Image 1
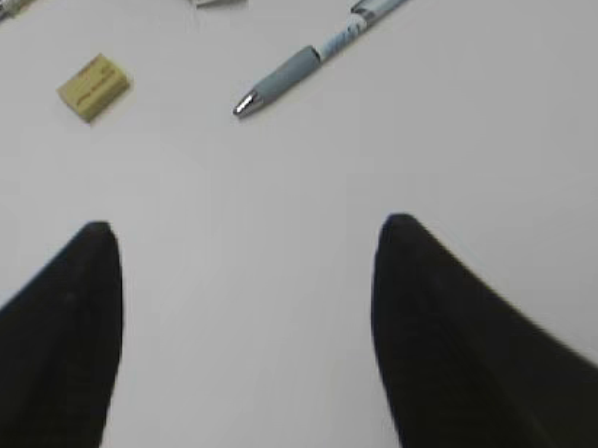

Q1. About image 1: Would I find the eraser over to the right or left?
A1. left

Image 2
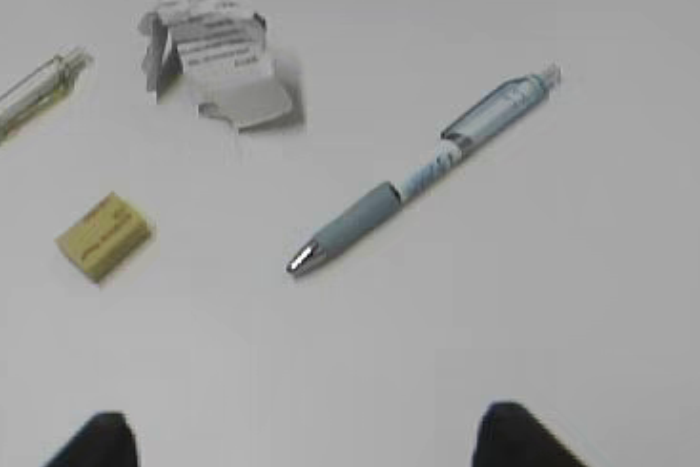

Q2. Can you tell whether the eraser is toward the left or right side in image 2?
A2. left

